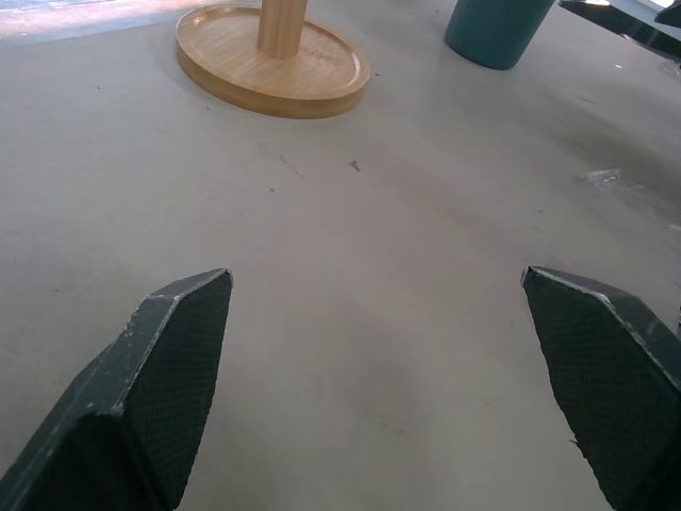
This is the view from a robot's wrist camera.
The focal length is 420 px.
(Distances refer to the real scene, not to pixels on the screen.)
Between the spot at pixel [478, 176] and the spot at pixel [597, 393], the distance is 191 mm.
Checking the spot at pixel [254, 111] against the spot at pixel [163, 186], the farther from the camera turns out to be the spot at pixel [254, 111].
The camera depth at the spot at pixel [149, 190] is 170 mm.
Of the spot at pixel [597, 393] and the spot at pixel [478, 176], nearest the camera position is the spot at pixel [597, 393].
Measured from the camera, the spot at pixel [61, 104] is 194 mm away.
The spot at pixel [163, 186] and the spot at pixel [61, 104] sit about 74 mm from each other.
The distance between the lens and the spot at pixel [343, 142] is 232 mm.
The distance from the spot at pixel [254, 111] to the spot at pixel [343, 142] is 52 mm.
